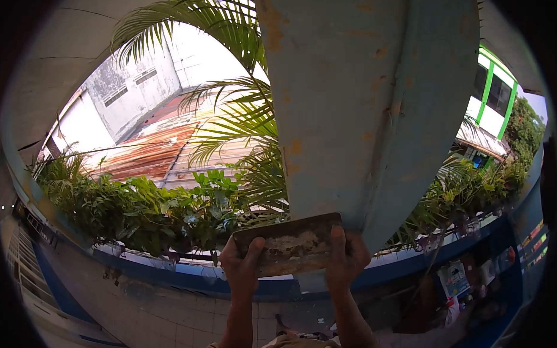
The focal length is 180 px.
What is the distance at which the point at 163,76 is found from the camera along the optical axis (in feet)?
20.823

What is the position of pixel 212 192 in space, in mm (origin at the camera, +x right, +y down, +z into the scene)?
(-402, 109, 1054)

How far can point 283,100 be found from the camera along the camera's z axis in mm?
151

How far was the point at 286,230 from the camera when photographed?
30.2 centimetres

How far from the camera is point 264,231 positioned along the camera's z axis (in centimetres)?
30.8

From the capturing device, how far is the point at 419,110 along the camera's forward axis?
5.89 inches

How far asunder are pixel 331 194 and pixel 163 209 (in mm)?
1075

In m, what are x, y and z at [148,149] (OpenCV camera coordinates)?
(-3.793, -0.756, 4.350)

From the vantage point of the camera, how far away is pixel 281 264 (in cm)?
31.1

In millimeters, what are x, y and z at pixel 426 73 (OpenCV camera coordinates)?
(147, -103, 116)

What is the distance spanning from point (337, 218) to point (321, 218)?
2.7 centimetres

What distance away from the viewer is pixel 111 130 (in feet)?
15.168

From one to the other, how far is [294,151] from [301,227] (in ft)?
0.511

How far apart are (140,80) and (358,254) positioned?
28.004 feet

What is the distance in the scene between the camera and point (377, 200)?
10.02 inches

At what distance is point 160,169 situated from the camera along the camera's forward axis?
11.442 feet
